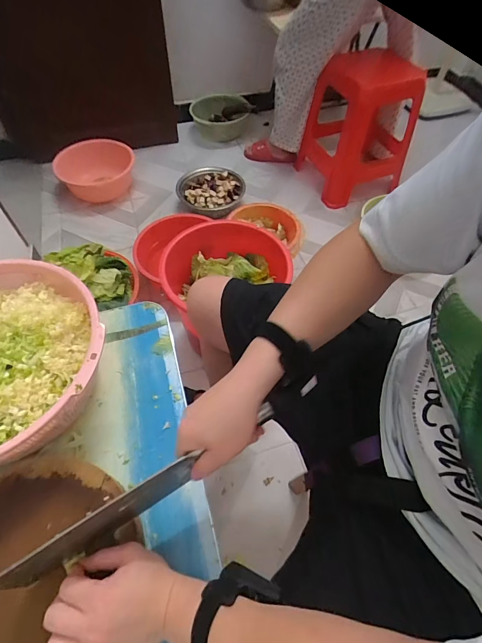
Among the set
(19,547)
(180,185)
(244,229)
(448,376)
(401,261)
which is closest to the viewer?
(448,376)

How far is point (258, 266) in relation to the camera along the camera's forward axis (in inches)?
39.52

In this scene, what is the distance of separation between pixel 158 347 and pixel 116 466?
0.19 metres

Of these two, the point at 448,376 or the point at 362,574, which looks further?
the point at 362,574

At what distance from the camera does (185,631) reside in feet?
1.06

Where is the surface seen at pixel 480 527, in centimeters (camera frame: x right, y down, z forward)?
(20.8, 17.9, 30.3)

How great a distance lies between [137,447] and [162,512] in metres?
0.09

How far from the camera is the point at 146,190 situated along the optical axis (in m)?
1.50

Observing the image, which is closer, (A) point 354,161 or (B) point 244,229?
(B) point 244,229

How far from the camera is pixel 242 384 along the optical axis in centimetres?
34.7

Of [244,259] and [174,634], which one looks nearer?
[174,634]

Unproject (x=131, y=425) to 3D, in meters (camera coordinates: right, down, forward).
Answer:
(-0.163, 0.154, 0.517)

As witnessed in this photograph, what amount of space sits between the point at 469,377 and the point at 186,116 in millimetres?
1817

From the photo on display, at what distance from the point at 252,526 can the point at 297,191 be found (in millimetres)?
1288

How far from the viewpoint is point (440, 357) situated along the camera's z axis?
0.33m

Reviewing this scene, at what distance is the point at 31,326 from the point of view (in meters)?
0.49

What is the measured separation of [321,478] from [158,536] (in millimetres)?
223

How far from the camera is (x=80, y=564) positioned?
0.38 meters

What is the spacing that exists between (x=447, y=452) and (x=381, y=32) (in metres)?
1.60

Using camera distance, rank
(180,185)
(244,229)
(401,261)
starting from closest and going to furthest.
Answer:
(401,261), (244,229), (180,185)

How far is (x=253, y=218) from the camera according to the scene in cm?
116.8

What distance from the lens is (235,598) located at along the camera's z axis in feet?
1.07

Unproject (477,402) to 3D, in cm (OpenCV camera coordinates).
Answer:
(19.3, 6.6, 28.5)
